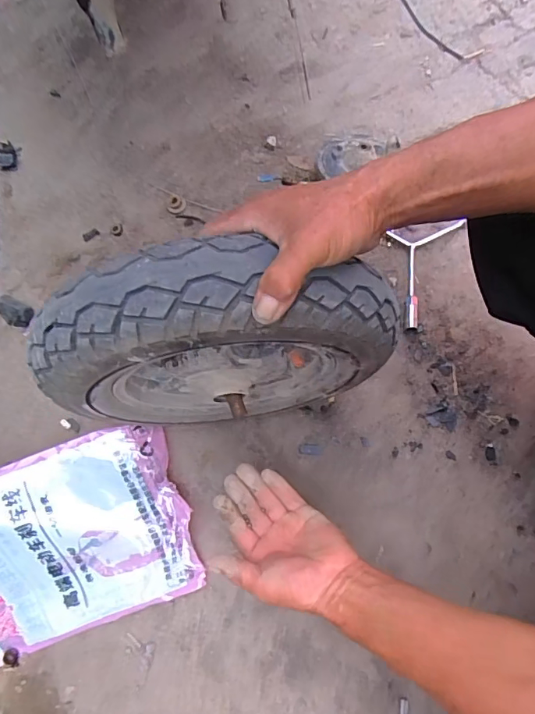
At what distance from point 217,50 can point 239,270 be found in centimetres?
75.5

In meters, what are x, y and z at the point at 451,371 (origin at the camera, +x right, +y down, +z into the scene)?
(0.254, 0.021, 0.635)

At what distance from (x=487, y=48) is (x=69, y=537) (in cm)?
101.8

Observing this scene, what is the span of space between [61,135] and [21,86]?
0.151 metres

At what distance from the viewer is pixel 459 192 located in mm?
326

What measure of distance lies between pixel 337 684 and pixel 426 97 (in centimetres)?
89.7

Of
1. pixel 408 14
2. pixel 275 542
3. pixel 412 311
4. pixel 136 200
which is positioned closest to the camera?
pixel 275 542

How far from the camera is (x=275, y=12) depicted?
3.013 ft

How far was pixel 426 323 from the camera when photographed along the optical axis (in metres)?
0.661

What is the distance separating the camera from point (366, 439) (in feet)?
2.003

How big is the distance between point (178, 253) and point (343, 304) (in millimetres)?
123

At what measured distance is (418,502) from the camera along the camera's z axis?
1.872ft

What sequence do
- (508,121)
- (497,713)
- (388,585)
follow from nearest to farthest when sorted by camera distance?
1. (497,713)
2. (508,121)
3. (388,585)

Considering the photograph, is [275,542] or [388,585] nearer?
[388,585]

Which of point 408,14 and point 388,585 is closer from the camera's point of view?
point 388,585

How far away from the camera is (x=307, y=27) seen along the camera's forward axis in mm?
898

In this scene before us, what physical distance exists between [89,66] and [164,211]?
38.5 cm

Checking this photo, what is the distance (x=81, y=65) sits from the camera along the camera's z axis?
3.089ft

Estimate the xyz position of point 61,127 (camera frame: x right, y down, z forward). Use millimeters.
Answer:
(-364, -402, 878)

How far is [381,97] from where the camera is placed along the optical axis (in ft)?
2.721

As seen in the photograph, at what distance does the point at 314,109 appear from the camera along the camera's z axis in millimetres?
818

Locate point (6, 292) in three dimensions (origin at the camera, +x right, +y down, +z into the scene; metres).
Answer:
(-0.409, -0.099, 0.758)

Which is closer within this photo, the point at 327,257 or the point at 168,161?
the point at 327,257
